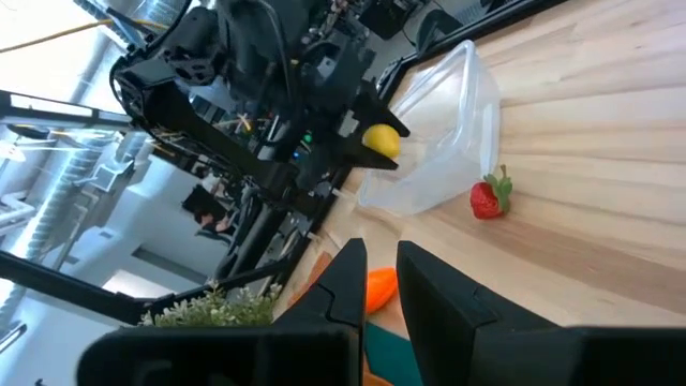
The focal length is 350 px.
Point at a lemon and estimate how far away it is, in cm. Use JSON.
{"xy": [382, 138], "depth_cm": 37.6}
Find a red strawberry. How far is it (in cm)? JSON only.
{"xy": [489, 194], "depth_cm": 29.8}
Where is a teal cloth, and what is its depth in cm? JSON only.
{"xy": [389, 349], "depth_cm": 34.3}
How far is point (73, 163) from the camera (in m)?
3.73
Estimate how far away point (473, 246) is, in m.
0.32
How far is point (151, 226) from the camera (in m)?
4.13
